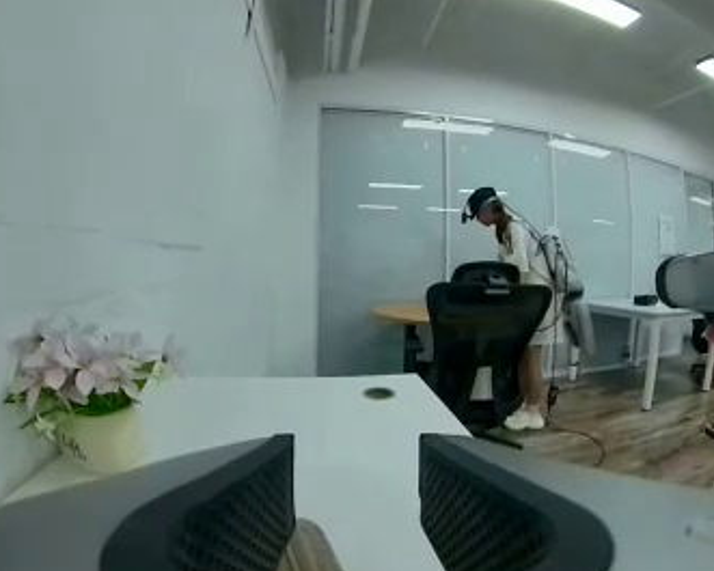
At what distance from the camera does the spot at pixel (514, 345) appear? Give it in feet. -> The spot at pixel (514, 345) sits about 4 ft away.
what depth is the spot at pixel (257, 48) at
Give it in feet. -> That's 4 ft.
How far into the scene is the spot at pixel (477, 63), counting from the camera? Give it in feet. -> That's 8 ft.
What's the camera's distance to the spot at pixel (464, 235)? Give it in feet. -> 9 ft from the camera.
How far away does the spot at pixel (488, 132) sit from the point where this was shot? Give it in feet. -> Its depth is about 8 ft.
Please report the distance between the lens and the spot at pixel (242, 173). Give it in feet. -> It's roughly 4 ft from the lens.
